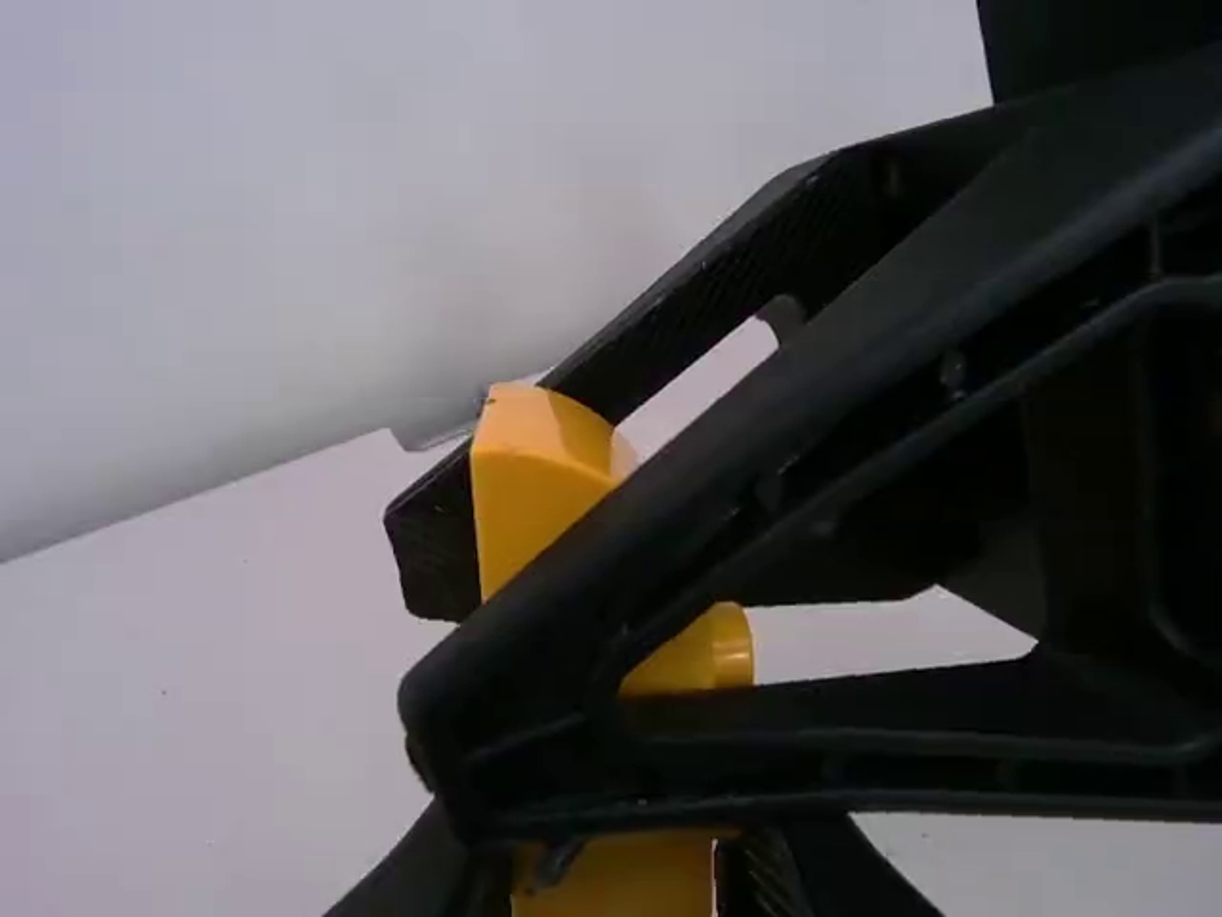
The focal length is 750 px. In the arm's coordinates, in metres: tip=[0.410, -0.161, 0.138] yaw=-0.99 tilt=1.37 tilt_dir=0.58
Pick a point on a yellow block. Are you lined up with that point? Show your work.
Yellow block: at (548, 457)
Where the gripper would land if it went straight down: (631, 736)
Gap right in the image: about -0.006 m
Gap up in the image: about -0.004 m
Image right, in the arm's axes = (cos(yaw), sin(yaw)) = (cos(-0.99), sin(-0.99)) = (0.549, -0.836)
Image up, in the arm's axes = (-sin(yaw), cos(yaw)) = (0.836, 0.549)
Move = gap right * image right + gap up * image up = -0.006 * (0.549, -0.836) + (-0.004) * (0.836, 0.549) = (-0.007, 0.003) m
New position = tip + move = (0.410, -0.161) + (-0.007, 0.003) = (0.403, -0.158) m
Length of the move = sqrt((-0.007)^2 + 0.003^2) = 0.008 m
Lined up (within 0.02 m)? 0.008 < 0.02, so yes
